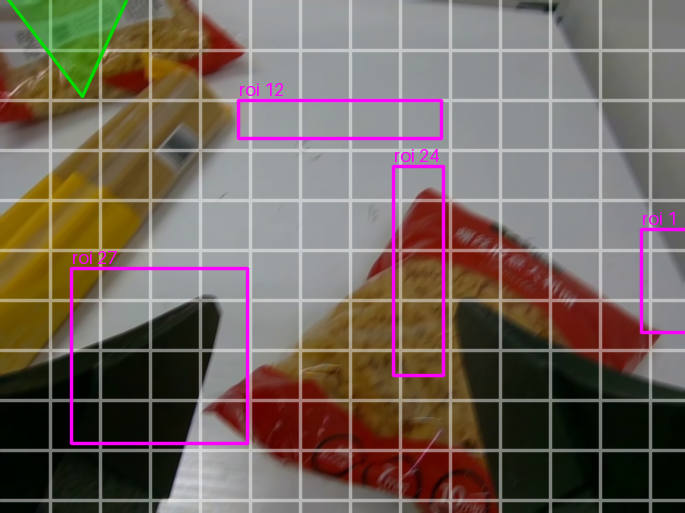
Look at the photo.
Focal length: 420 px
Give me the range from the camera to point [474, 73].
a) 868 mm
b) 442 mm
b
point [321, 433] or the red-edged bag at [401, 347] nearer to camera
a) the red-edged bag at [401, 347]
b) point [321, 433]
b
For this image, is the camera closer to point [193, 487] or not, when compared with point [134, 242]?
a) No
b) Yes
b
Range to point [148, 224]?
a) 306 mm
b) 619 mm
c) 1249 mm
a
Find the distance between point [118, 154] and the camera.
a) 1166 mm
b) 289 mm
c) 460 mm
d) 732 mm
b
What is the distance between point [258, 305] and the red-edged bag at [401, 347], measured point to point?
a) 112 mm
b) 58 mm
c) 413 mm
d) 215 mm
a
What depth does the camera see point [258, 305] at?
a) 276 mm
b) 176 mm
a
